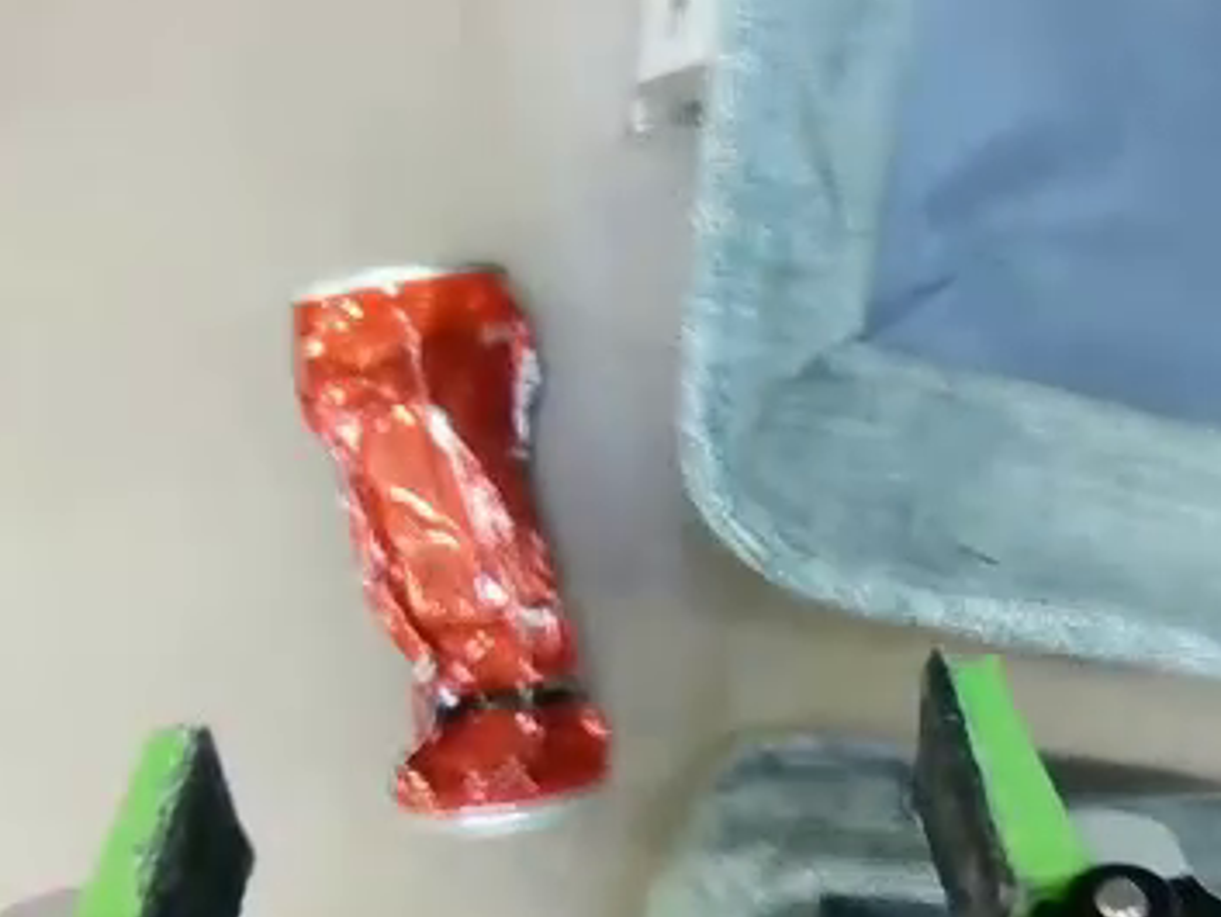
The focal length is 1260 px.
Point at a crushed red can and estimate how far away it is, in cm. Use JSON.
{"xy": [454, 534], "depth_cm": 26.9}
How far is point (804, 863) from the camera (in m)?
0.222
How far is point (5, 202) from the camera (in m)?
0.337
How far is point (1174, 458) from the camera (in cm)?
25.9
